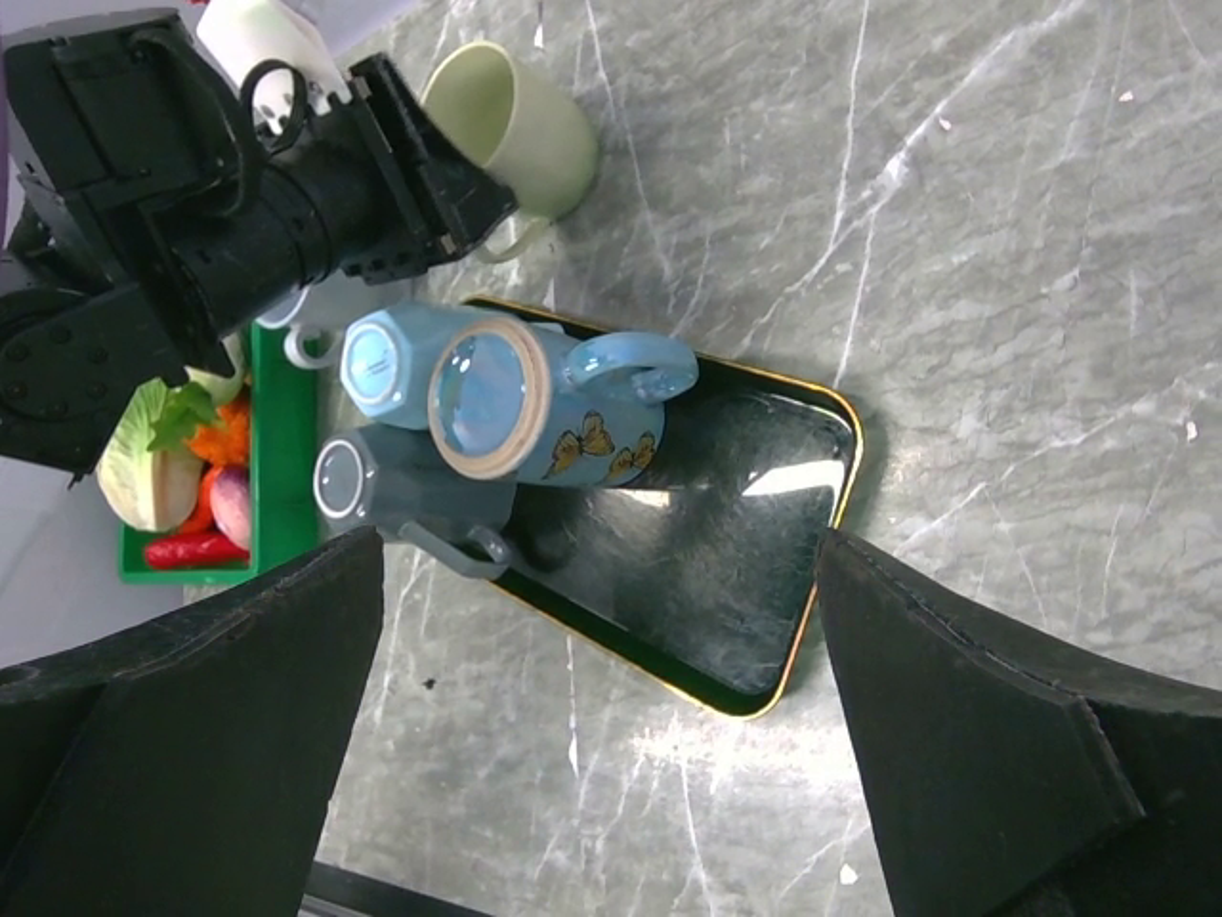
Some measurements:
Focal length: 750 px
Q1. Determine the vector, in cm, from the camera's origin to the butterfly-patterned mug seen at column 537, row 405, with components along x right, y down, z forward.
A1. (-4.2, -2.3, 36.3)

